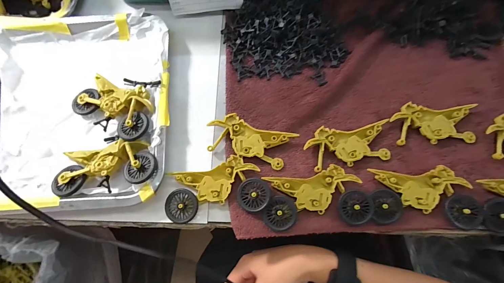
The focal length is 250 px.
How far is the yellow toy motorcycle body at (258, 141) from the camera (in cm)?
30.7
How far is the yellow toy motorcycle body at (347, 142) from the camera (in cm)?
30.3
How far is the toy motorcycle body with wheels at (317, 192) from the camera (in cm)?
28.4
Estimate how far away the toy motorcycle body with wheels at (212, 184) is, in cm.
29.1
